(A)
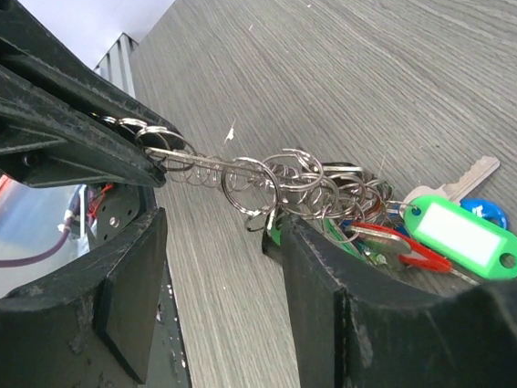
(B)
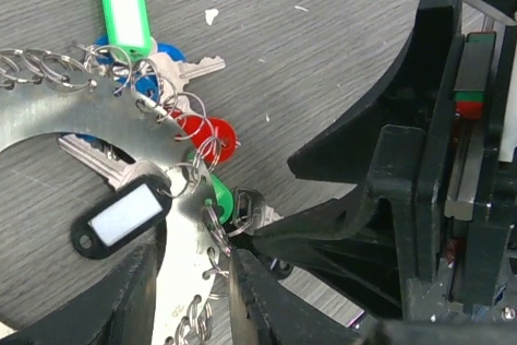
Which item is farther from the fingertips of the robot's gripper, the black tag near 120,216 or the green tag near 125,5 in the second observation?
the green tag

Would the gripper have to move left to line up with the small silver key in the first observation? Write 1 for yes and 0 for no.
0

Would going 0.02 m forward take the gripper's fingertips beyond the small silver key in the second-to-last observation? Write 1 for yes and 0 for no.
0

